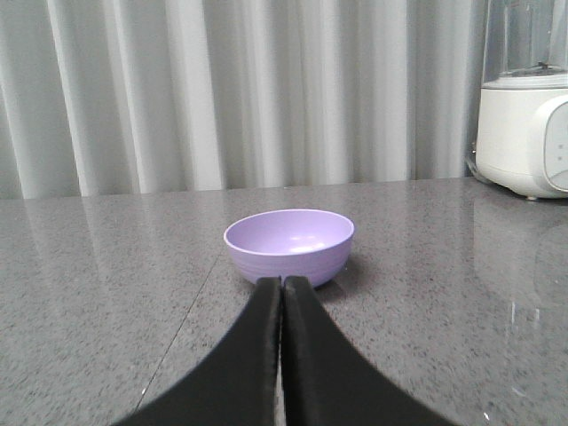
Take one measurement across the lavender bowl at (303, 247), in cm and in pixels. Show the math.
Physical size ~ 12.5 cm
Opposite edges: (226, 242), (350, 250)
Size in pixels = sqrt((350 - 226)**2 + (250 - 242)**2) = 124 px
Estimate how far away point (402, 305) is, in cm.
40.1
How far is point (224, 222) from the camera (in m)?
0.673
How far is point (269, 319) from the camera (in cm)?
9.2
